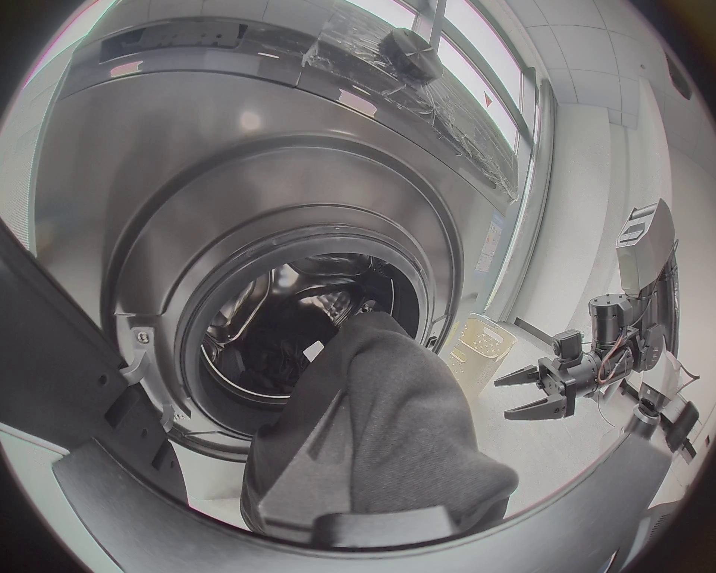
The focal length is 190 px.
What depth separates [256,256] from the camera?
128mm

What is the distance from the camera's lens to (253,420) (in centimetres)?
22.2

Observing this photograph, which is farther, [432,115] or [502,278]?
[502,278]

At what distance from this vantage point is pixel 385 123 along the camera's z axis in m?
0.12

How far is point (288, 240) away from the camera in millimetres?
136

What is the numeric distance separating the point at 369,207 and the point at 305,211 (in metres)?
0.06

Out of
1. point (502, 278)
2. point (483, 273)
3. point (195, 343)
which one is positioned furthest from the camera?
point (502, 278)

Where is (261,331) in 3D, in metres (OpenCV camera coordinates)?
(-0.220, 0.103, 0.410)

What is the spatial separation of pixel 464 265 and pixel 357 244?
0.19 metres

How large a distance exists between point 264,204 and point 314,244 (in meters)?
0.05

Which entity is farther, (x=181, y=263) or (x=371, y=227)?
(x=371, y=227)

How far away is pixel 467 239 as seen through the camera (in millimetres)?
242

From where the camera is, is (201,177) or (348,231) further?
(348,231)

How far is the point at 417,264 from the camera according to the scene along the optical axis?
219mm

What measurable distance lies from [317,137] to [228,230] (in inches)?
3.50

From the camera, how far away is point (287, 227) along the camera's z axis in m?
0.13

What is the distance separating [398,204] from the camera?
0.17m

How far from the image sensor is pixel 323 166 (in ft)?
0.41

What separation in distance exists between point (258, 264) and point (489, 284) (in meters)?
2.15

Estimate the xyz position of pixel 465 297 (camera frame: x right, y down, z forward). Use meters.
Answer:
(0.189, 0.019, 0.310)

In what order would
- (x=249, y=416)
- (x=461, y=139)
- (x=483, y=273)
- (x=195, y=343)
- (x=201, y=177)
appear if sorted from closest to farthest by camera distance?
(x=201, y=177), (x=195, y=343), (x=461, y=139), (x=249, y=416), (x=483, y=273)

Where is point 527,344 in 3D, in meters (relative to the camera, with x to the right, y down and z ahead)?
(1.650, 0.558, 1.447)

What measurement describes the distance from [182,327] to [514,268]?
7.536 ft
